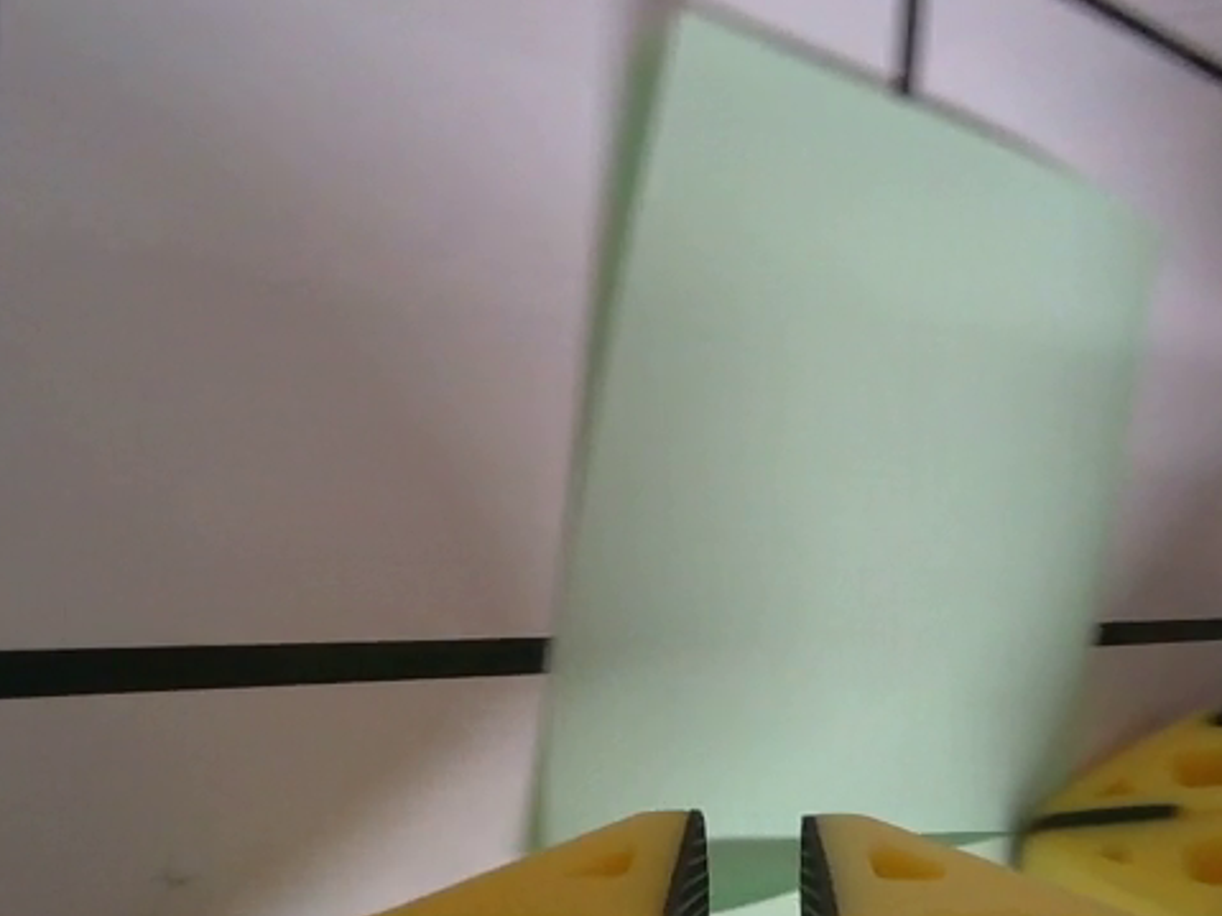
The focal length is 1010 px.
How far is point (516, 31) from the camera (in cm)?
10.3
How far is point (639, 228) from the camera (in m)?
0.113
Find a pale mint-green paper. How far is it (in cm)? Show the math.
Position in the image: (866, 338)
Endpoints: (800, 815), (901, 100)
Span in pixels = √((901 − 800)² + (815 − 100)²) = 722 px
Real span ≈ 9.6 cm
Depth = focal length × real span / span in pixels = 1010 × 9.6 / 722 = 13.4 cm
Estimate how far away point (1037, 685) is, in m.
0.158
